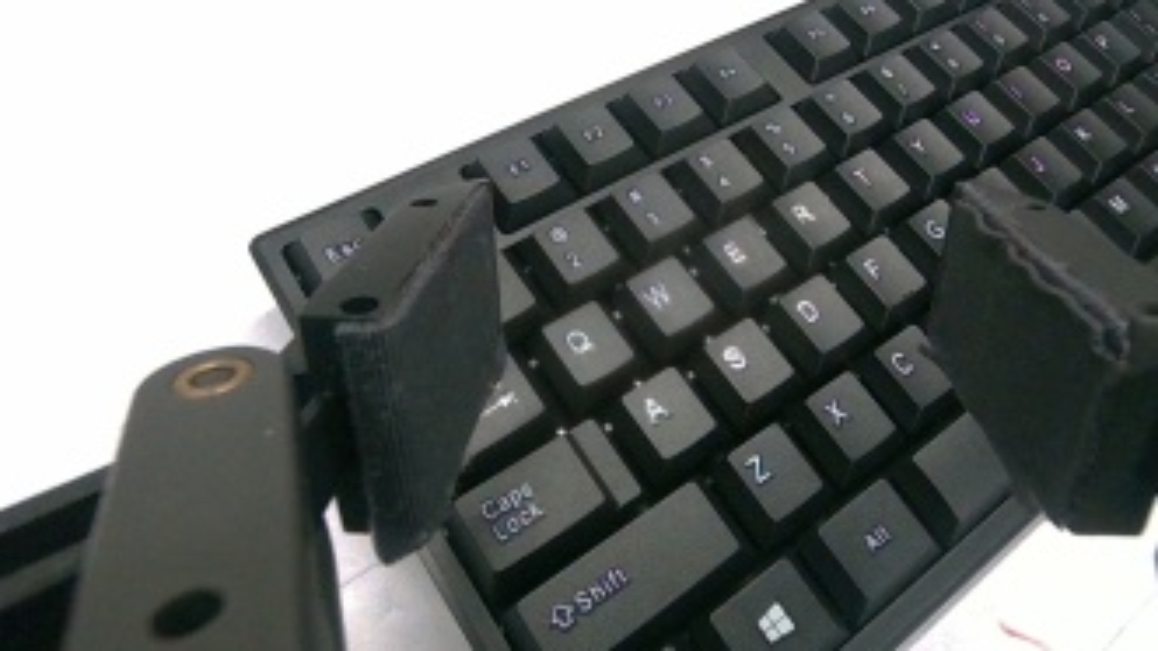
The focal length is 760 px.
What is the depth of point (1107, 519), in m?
0.083
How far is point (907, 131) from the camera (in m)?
0.177
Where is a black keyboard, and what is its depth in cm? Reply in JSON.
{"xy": [736, 509], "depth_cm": 13.3}
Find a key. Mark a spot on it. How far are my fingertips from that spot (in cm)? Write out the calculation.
Where the fingertips would meet: at (702, 275), depth ≈ 10.8 cm
Key: at (610, 603), depth ≈ 11.9 cm
Ahead = object depth - fingertip depth = 11.9 - 10.8 = 1.1 cm
Right of the fingertips ≈ -1.4 cm
Down from the fingertips ≈ 5.1 cm
Distance = sqrt(ahead^2 + right^2 + down^2) = sqrt(1.1^2 + (-1.4)^2 + 5.1^2) = 5.4 cm
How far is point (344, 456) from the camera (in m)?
0.079
